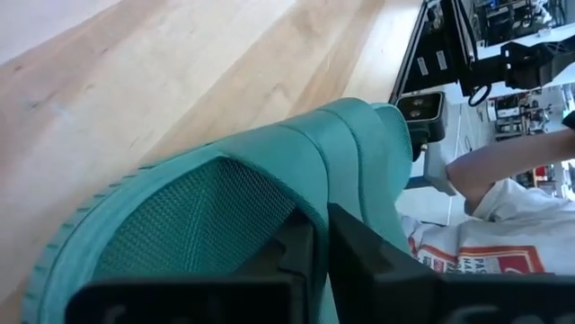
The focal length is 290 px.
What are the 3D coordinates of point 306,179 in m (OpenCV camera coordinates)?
(0.005, 0.004, 0.087)

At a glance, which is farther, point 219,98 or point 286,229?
point 219,98

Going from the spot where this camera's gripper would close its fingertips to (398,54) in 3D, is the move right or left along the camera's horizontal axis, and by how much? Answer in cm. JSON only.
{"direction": "right", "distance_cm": 12.3}

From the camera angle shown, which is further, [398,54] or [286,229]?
[398,54]

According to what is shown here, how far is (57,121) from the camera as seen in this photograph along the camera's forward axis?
9.2cm

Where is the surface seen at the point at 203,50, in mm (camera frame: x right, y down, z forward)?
(-41, -53, 136)

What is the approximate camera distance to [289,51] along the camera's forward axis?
18.7 cm

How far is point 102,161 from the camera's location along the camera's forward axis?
0.101 metres

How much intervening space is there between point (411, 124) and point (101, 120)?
238 millimetres

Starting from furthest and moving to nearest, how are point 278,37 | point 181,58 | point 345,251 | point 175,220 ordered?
point 278,37, point 181,58, point 175,220, point 345,251

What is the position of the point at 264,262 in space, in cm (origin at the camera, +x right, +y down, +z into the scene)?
(-0.6, 2.1, 6.3)

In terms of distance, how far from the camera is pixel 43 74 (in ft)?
0.295

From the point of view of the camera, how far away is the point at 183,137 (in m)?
0.126

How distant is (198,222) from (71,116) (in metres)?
0.054

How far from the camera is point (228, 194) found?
4.07 inches

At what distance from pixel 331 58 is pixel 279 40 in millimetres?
63

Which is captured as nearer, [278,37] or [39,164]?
[39,164]

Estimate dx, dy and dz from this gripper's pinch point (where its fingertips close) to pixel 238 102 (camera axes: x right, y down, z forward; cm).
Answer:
(-3.7, -5.1, 4.2)

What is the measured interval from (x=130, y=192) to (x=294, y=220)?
49mm

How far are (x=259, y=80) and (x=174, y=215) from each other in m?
0.098

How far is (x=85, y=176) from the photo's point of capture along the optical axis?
97 millimetres

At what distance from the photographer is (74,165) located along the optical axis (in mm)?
95

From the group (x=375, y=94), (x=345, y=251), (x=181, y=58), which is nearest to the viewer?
(x=345, y=251)

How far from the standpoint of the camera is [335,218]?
3.56 inches

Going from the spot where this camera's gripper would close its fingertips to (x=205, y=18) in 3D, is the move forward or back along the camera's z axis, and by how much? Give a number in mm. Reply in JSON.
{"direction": "forward", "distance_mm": 29}

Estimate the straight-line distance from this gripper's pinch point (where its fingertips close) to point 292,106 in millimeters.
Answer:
95

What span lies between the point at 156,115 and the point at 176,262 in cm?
5.9
